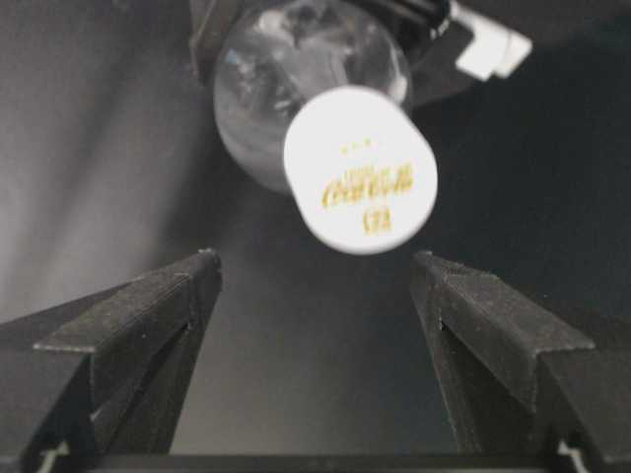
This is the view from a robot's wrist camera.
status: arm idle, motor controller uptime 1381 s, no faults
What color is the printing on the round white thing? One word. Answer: Gold
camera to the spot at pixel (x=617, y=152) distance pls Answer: Maybe 37.2 centimeters.
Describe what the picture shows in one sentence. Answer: A clear bottle with a printed white cap points toward the camera on a dark surface, with two dark gripper fingers in the foreground.
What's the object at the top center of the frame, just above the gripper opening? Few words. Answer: A clear bottle with a cap
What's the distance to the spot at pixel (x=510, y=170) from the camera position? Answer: Depth: 36.7 centimeters.
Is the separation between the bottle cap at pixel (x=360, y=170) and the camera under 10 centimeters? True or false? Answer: False.
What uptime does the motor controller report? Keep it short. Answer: 1381 s
